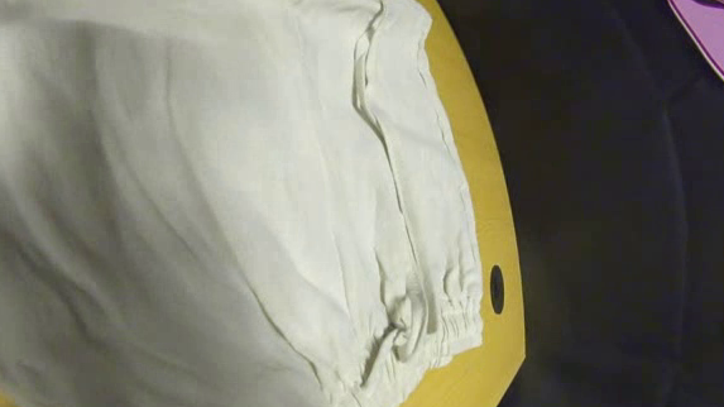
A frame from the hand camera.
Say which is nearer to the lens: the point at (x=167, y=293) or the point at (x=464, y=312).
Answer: point at (x=167, y=293)
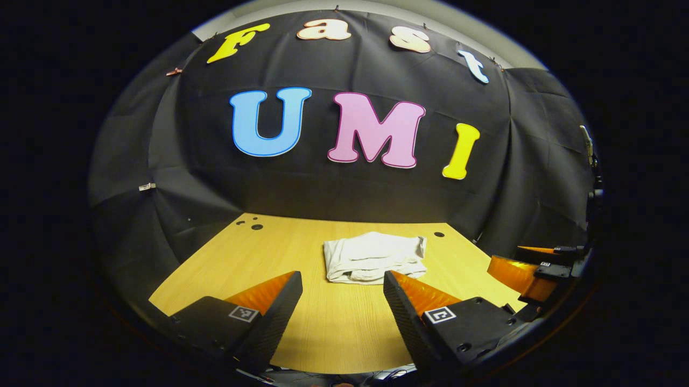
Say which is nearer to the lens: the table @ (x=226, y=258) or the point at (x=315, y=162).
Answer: table @ (x=226, y=258)
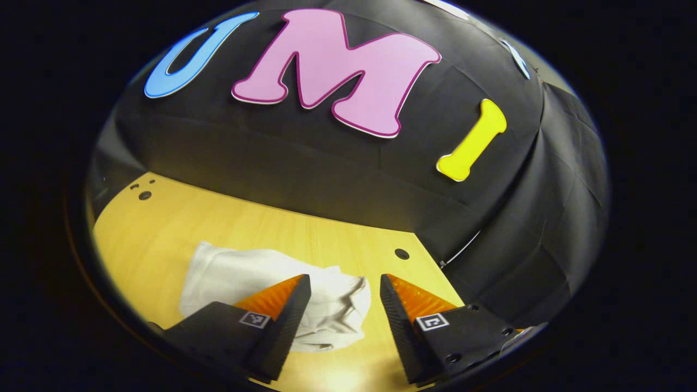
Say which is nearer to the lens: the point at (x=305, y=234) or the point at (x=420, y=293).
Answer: point at (x=420, y=293)
